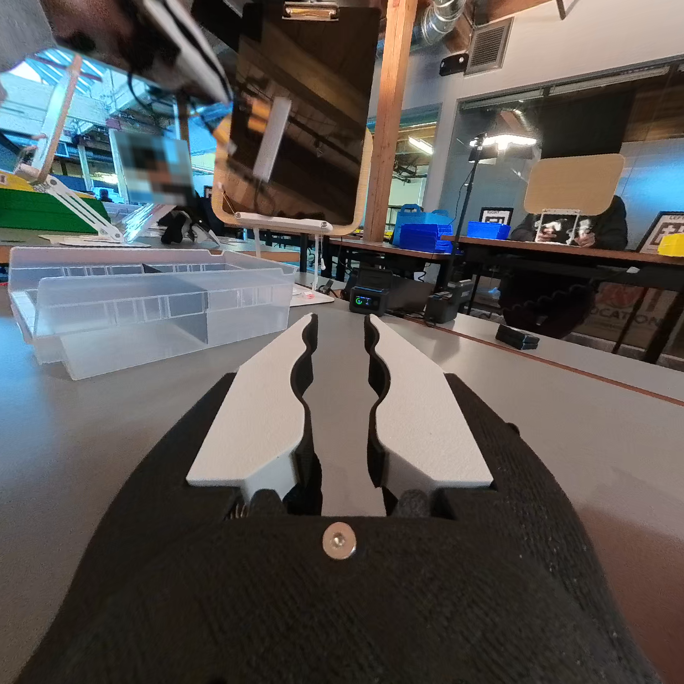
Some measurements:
The z-distance from the camera to the spot at 427,267 is 315.3 centimeters.
The spot at 634,119 is at a depth of 264.5 centimeters.
From the spot at 92,396 to the spot at 51,386 it is 4.5 centimeters.
Straight-line distance, the spot at 644,65 to the spot at 634,119: 38.6 centimeters.
The z-distance from the camera to the spot at 51,386 is 26.8 centimeters.
Of the spot at 153,334 and the spot at 644,65, the one with the larger depth is the spot at 644,65.
From where the picture was taken, the spot at 92,396 is about 26.1 centimeters away.
The range from the camera to the spot at 327,436 is 24.2 centimeters.
